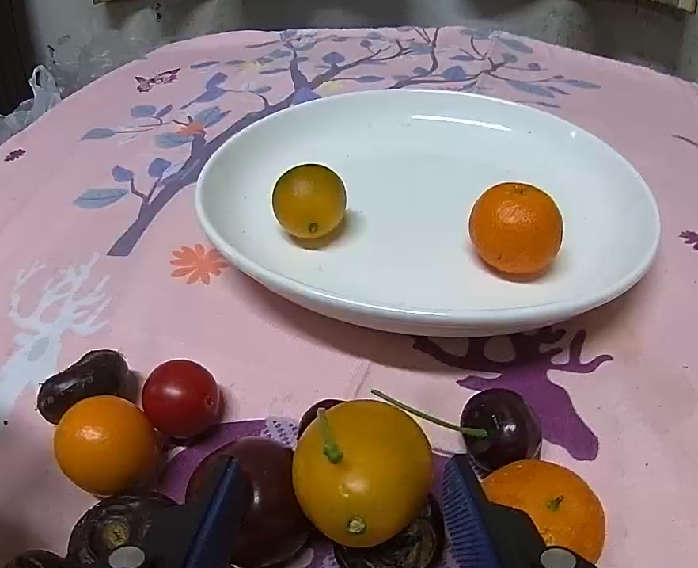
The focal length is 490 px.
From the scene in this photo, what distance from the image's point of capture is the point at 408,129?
34.7cm

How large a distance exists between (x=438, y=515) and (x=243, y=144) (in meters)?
0.252

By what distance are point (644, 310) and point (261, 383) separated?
183mm

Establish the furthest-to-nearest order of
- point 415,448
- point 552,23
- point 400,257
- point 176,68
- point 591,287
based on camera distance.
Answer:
point 552,23 → point 176,68 → point 400,257 → point 591,287 → point 415,448

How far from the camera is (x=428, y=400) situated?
18.2 centimetres

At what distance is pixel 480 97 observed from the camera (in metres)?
0.345

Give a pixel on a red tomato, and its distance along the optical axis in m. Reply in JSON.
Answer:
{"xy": [180, 398], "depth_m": 0.163}

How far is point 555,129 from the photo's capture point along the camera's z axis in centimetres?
31.1

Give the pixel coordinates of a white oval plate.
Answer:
(604,272)

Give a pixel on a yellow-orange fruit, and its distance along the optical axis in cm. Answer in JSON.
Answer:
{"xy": [360, 474], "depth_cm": 10.6}

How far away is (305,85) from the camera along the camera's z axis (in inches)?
17.62

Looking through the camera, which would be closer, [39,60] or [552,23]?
[552,23]

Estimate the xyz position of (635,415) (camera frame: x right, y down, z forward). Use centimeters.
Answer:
(11.4, 4.9, 16.4)

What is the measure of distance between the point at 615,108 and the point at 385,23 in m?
0.735

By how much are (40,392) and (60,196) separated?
0.766 ft

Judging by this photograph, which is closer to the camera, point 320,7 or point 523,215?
point 523,215

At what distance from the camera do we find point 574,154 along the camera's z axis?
29.6cm

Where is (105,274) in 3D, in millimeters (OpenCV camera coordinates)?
(-139, -8, 255)

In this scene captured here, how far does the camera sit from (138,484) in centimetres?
14.5

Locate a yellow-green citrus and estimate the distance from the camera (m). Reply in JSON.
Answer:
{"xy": [309, 200], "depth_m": 0.235}

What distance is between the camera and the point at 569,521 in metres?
0.111

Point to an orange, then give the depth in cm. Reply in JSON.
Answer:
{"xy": [514, 228], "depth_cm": 20.7}
